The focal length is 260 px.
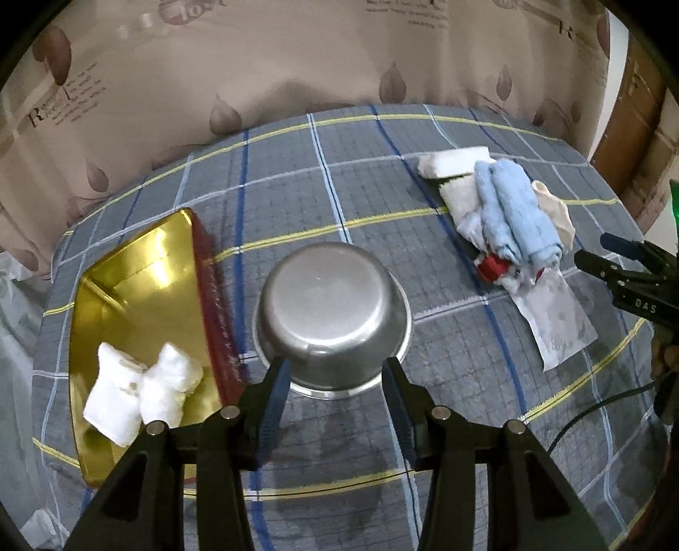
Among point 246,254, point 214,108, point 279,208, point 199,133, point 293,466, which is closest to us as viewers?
point 293,466

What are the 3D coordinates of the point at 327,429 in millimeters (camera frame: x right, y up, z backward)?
(-5, -96, -164)

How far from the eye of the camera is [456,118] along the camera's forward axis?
0.359 m

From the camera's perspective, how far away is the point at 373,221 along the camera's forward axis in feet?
0.829

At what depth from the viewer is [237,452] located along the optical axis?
0.209 feet

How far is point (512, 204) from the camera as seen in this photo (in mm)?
166

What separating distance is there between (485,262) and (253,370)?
20.4cm

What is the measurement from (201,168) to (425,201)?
1.066 feet

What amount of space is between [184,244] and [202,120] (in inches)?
8.92

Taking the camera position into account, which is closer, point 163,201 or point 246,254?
point 246,254

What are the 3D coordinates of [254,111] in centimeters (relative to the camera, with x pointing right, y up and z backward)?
(-12.5, 28.4, -32.4)

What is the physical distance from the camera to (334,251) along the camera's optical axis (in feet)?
0.611

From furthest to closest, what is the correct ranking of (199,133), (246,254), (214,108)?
(199,133)
(214,108)
(246,254)

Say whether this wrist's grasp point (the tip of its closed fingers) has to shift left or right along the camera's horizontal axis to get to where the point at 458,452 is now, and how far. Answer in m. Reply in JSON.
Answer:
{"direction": "right", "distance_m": 0.035}

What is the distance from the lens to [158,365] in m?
0.153

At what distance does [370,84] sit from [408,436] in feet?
1.556

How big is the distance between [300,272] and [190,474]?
18.4 cm

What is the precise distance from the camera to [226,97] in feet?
0.939

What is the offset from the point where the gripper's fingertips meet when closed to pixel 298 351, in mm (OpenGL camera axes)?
(-22, -2, -27)

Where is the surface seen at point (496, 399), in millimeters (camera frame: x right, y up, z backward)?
(123, -82, -158)

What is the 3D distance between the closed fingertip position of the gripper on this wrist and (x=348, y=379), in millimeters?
50

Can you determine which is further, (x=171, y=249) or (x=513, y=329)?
(x=171, y=249)

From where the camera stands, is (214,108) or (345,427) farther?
(214,108)

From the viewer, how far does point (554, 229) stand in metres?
0.151

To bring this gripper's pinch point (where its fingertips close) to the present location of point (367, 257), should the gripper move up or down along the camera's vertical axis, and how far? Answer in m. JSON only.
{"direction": "up", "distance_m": 0.059}

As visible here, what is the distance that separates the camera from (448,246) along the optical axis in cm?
23.3

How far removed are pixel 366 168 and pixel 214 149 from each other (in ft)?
0.831
